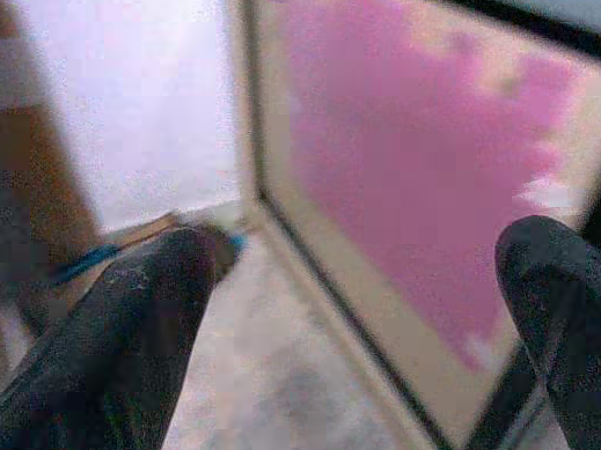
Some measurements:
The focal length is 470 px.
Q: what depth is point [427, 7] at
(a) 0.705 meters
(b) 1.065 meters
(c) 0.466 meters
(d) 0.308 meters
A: c
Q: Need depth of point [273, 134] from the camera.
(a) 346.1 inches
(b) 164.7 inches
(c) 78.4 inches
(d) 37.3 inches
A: d
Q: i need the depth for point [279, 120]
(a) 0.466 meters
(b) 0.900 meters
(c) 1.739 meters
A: b
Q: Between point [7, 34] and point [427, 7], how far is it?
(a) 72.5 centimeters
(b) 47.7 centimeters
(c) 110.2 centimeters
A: a
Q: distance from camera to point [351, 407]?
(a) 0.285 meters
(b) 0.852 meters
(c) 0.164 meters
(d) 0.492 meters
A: b
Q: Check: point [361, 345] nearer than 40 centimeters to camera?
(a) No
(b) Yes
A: a
